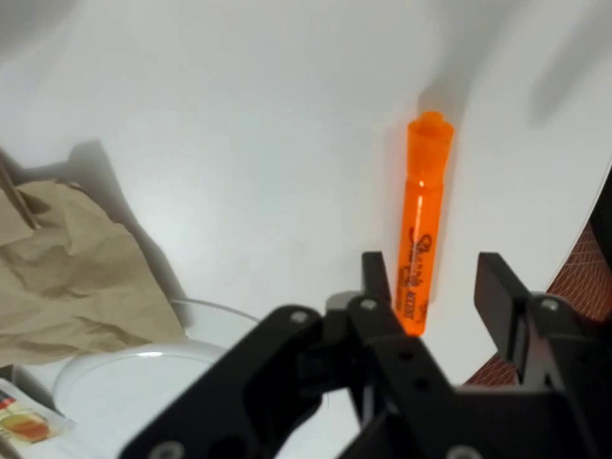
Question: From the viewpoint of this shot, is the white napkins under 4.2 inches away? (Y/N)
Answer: I can't see the white napkins here.

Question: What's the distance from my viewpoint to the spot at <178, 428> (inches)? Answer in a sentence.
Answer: The range from the camera to the spot at <178, 428> is 3.4 inches.

